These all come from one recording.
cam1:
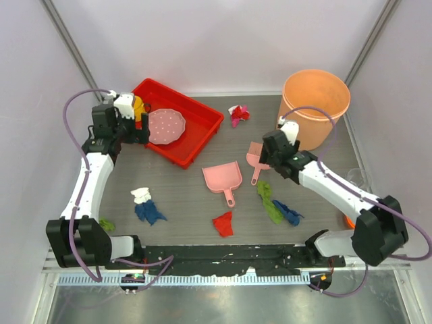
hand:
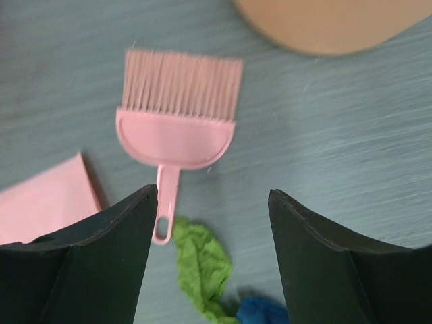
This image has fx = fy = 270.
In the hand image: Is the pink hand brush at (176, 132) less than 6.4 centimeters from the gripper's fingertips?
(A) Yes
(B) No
(B) No
